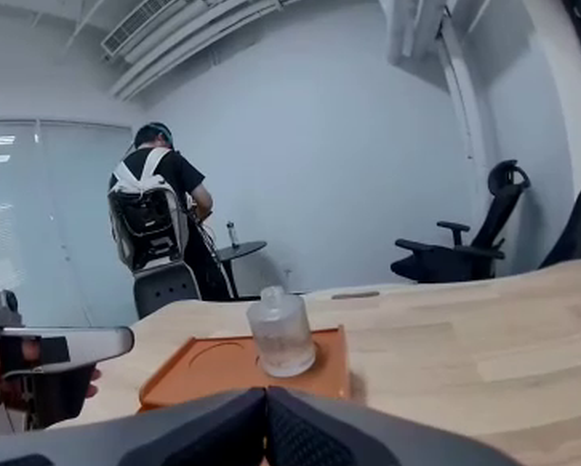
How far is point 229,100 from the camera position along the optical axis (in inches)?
88.99

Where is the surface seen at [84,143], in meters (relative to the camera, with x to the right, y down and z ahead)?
(-1.954, -0.944, 1.836)

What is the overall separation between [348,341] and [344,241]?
5.999ft

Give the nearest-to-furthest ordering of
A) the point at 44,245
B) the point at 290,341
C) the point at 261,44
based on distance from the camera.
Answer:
1. the point at 290,341
2. the point at 44,245
3. the point at 261,44

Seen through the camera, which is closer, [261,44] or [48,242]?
[48,242]

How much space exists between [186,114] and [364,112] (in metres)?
1.81

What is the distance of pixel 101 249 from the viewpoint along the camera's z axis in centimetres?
186.8

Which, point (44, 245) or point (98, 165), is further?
point (98, 165)

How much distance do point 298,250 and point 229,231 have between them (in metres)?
0.69

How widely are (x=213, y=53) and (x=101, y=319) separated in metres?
2.88

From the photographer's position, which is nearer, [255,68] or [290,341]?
[290,341]

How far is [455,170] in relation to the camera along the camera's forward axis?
178.5 cm

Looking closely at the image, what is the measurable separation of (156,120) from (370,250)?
274.4 cm

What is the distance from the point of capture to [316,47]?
1.94 m

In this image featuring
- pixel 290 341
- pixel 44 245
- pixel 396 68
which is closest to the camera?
pixel 290 341

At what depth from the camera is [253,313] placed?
251 millimetres

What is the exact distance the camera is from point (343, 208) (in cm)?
212.7

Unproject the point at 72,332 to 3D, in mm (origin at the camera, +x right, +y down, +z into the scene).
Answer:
(-154, 67, 123)

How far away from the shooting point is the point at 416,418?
209 millimetres

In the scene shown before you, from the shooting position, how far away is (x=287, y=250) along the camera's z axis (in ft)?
7.76

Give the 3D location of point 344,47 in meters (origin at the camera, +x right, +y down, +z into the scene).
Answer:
(0.493, -1.611, 1.876)

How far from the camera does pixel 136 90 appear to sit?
7.223ft

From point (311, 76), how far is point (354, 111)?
0.50 metres
